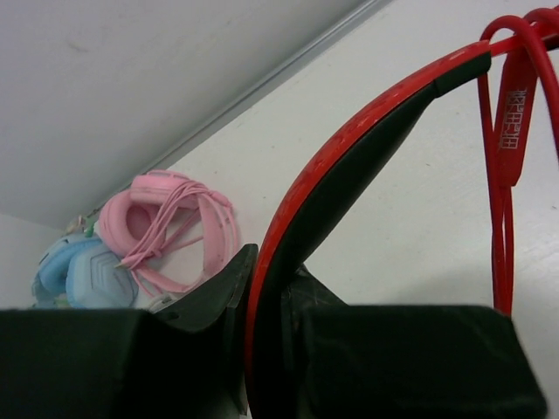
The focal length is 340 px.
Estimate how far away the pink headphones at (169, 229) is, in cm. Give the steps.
Real size ≈ 16.9 cm
Opposite edges: (126, 266), (216, 191)
Size in the image = √((216 - 126)² + (266 - 191)²) = 117 px
Depth = focal length × real size / size in the image = 340 × 16.9 / 117 = 49.1 cm
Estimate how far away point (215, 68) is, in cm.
56.7
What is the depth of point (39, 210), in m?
0.681
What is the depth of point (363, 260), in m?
0.400
